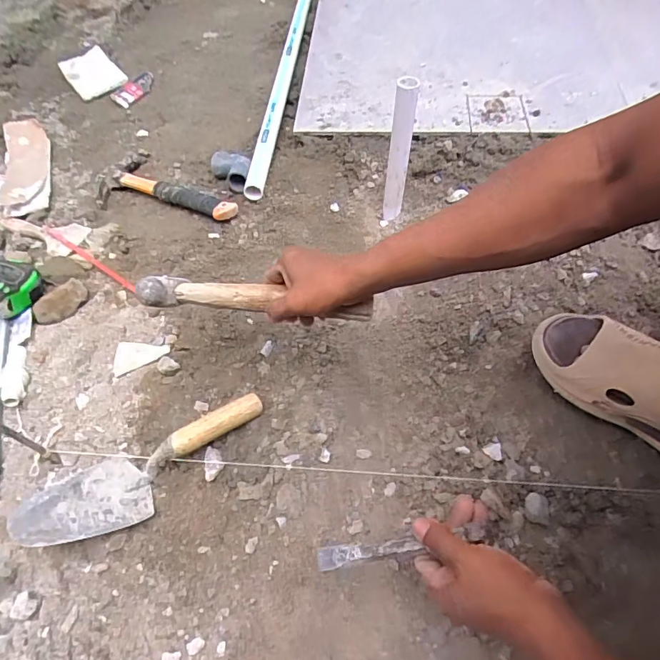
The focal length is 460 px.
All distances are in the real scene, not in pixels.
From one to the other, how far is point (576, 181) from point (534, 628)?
32.8 centimetres

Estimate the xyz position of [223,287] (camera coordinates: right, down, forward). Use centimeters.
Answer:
(-11.9, -4.8, 51.3)

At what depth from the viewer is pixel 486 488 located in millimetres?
517

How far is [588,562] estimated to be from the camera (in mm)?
472

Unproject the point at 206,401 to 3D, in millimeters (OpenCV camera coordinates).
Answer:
(-167, 97, 620)

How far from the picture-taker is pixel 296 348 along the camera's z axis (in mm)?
647

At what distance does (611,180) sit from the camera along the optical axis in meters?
0.348

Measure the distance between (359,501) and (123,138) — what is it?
809mm

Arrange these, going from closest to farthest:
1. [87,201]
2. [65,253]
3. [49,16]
[65,253] < [87,201] < [49,16]

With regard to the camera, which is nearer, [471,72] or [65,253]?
[65,253]

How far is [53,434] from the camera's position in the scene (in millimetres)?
570

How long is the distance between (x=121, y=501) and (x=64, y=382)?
0.208 m

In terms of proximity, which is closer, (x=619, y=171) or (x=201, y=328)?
(x=619, y=171)

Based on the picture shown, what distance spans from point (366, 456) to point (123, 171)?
0.652m

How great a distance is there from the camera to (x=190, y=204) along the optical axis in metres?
0.773

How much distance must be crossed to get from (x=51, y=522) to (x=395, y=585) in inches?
14.31

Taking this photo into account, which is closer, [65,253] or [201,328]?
[201,328]

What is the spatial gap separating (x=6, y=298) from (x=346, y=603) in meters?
0.593

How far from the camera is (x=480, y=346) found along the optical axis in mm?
603

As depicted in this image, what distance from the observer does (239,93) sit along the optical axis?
3.178ft

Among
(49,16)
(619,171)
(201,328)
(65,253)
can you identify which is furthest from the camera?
(49,16)

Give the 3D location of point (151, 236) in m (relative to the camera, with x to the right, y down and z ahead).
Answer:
(-0.299, -0.157, 0.765)

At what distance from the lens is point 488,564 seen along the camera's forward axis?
356mm
